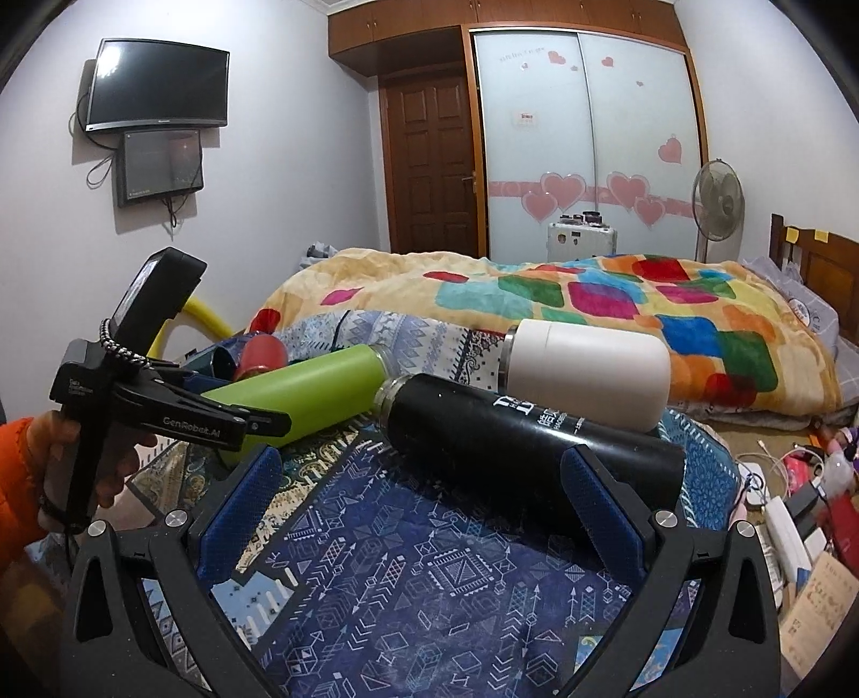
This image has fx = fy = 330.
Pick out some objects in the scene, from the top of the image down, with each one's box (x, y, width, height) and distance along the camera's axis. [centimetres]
- brown wooden door: [385, 73, 92, 184]; 234.7 cm
- white case: [547, 222, 70, 40]; 152.1 cm
- white bottle: [498, 319, 173, 113]; 20.8 cm
- red cup: [233, 334, 54, 47]; 31.7 cm
- green bottle: [203, 345, 195, 107]; 26.1 cm
- black bottle: [376, 374, 309, 163]; 17.2 cm

